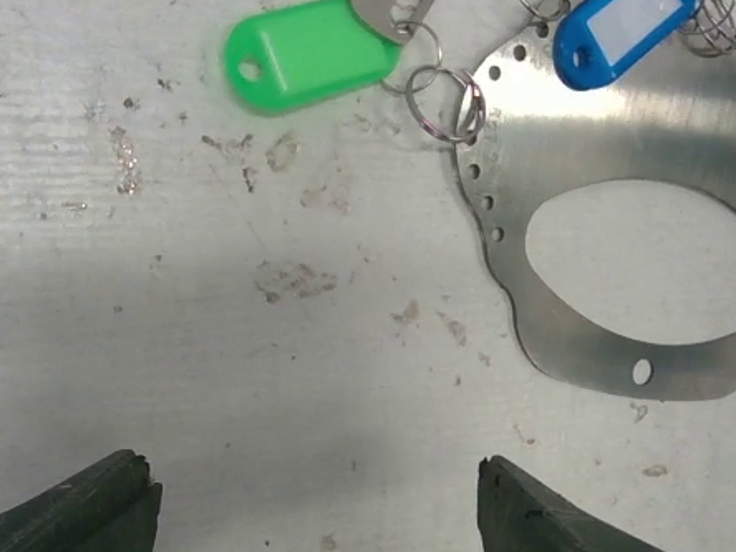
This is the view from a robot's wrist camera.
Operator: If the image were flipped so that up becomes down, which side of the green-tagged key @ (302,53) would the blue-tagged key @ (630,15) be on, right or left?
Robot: right
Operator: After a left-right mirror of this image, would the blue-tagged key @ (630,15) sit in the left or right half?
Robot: left
